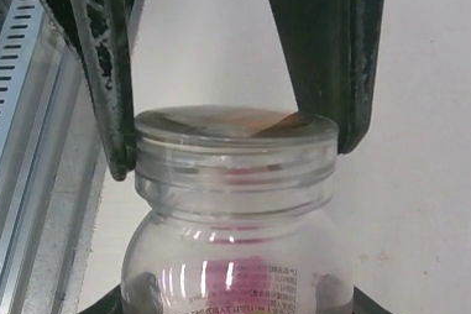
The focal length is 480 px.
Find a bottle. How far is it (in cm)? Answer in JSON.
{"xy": [237, 271], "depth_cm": 8.7}
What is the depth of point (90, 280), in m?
0.328
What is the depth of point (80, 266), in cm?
33.6
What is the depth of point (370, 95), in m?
0.098
